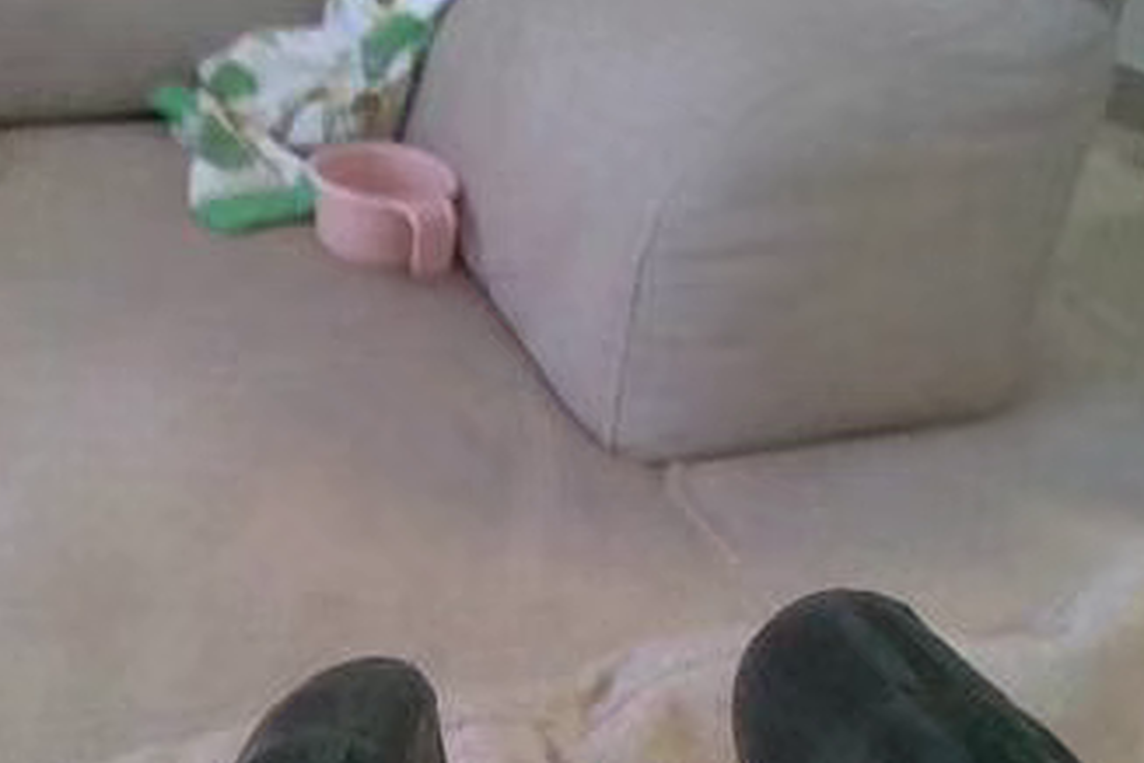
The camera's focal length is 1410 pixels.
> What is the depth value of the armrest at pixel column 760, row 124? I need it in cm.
Roughly 54.3 cm from the viewpoint.
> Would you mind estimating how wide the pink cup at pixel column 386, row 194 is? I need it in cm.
Around 7.1 cm across.
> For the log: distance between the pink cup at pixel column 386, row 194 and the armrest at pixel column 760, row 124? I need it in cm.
About 23.3 cm.
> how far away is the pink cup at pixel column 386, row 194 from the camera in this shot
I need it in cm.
I'd estimate 71.7 cm.
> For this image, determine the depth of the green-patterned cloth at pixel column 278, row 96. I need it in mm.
808 mm, roughly.
